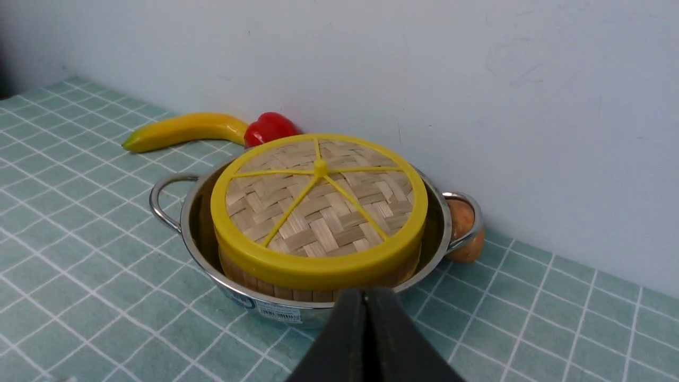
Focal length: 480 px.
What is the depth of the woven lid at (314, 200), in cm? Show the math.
Physical span ≈ 21.9 cm
Edge pixels: (212, 207), (425, 194)
Apparent span = sqrt((425 - 212)^2 + (207 - 194)^2) = 213 px
Distance = focal length * physical span / apparent span = 480 * 21.9 / 213 = 49.4 cm
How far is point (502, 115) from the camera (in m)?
0.524
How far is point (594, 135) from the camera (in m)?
0.489
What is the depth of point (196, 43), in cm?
68.1
